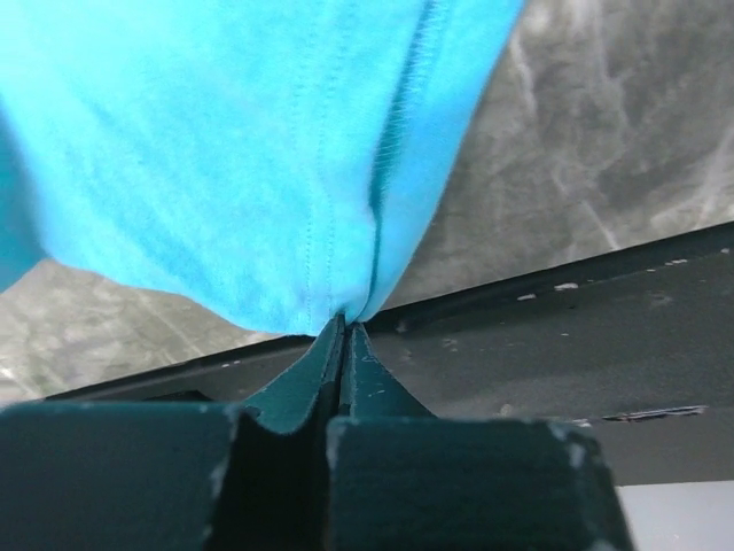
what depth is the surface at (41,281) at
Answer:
6.6 inches
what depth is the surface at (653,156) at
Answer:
3.8 inches
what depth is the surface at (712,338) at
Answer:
5.0 inches
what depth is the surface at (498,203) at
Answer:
4.4 inches
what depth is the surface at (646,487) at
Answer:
7.3 inches
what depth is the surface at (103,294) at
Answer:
6.6 inches
